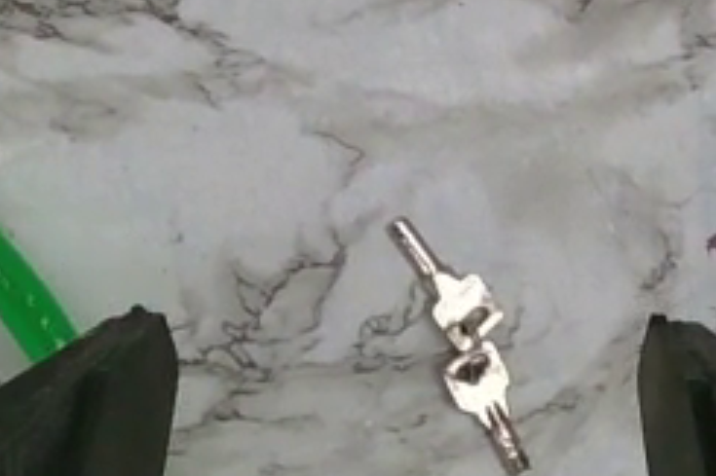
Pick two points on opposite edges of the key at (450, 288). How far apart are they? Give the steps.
True size ≈ 4.1 cm
Edge pixels: (405, 221), (485, 340)
Size in the image = √((485 − 405)² + (340 − 221)²) = 143 px
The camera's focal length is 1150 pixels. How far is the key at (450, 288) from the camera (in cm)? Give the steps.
Depth = focal length × true size / size in the image = 1150 × 4.1 / 143 = 33.0 cm
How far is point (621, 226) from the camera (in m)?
0.343
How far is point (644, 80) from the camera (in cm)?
34.7
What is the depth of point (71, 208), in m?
0.287
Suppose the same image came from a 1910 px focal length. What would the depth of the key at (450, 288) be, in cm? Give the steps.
Depth = focal length × true size / size in the image = 1910 × 4.1 / 143 = 54.8 cm
